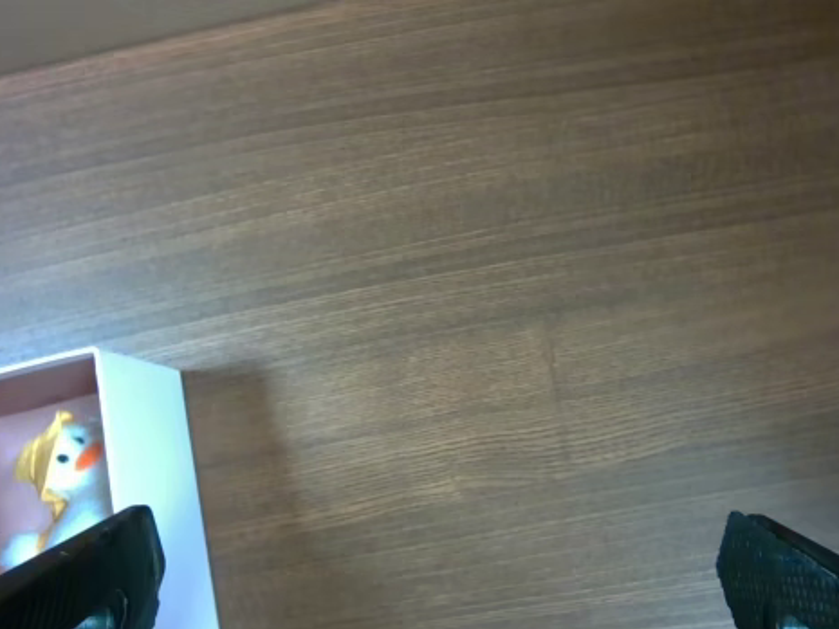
Measured from the camera, the plush duck at (60, 465) is 33.9 cm away.
Relative to the jaws, the side-to-side position of the plush duck at (60, 465) is 23.2 cm left.
